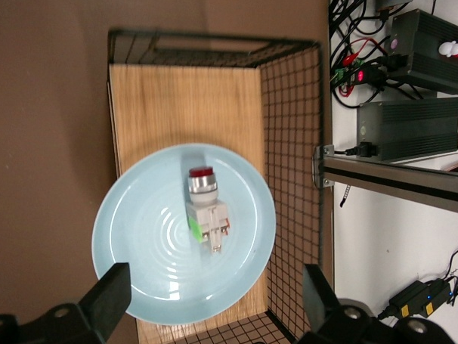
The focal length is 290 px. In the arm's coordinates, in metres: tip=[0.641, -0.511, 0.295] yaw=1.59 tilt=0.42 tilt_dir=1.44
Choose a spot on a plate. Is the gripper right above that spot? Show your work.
Plate: pixel (184, 283)
Spot straight below the gripper: (168, 215)
Gap right in the picture: about 0.013 m
Gap up in the picture: about -0.077 m
Picture right, in the arm's axes = (cos(yaw), sin(yaw)) = (cos(1.59), sin(1.59)) = (-0.019, 1.000)
Picture up, in the arm's axes = (-sin(yaw), cos(yaw)) = (-1.000, -0.019)
Move = gap right * picture right + gap up * picture up = 0.013 * (-0.019, 1.000) + (-0.077) * (-1.000, -0.019) = (0.077, 0.014) m
Goal = tip + move = (0.641, -0.511) + (0.077, 0.014) = (0.718, -0.497) m
Length of the move = sqrt(0.077^2 + 0.014^2) = 0.078 m
Lined up (within 0.02 m)? 0.078 >= 0.02, so no
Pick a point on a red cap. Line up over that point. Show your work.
Red cap: pixel (199, 172)
Spot straight below the gripper: (168, 215)
Gap right in the picture: about 0.028 m
Gap up in the picture: about 0.043 m
Picture right, in the arm's axes = (cos(yaw), sin(yaw)) = (cos(1.59), sin(1.59)) = (-0.019, 1.000)
Picture up, in the arm's axes = (-sin(yaw), cos(yaw)) = (-1.000, -0.019)
Move = gap right * picture right + gap up * picture up = 0.028 * (-0.019, 1.000) + 0.043 * (-1.000, -0.019) = (-0.044, 0.027) m
Goal = tip + move = (0.641, -0.511) + (-0.044, 0.027) = (0.597, -0.484) m
Length of the move = sqrt((-0.044)^2 + 0.027^2) = 0.052 m
Lined up already (within 0.02 m)? 0.052 >= 0.02, so no
